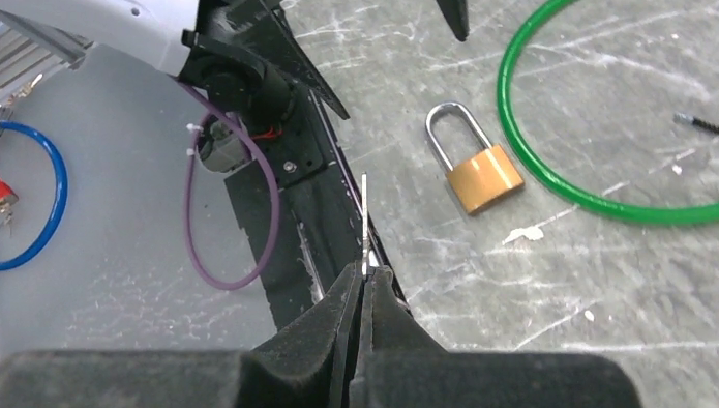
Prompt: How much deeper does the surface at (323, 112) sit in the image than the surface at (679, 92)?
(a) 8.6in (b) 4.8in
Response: b

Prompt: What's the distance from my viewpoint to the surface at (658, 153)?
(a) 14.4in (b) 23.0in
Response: a

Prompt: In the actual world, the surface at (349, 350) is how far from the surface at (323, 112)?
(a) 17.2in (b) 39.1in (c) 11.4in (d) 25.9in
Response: a

